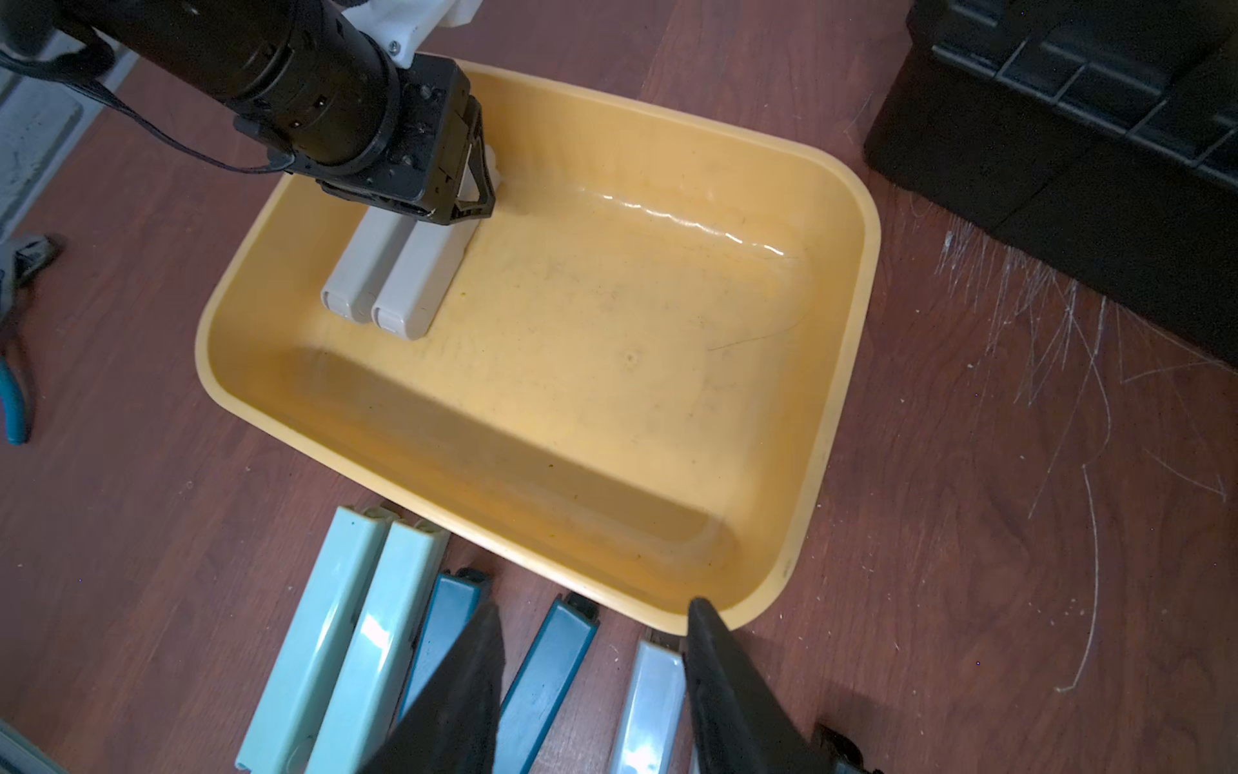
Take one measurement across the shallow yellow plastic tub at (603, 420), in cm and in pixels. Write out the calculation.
Real span ≈ 25.0 cm
Opposite edges: (454, 531), (658, 108)
Span in pixels = √((658 − 454)² + (531 − 108)²) = 470 px
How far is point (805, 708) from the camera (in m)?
0.237
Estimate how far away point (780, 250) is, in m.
0.301
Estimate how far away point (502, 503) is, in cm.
27.3
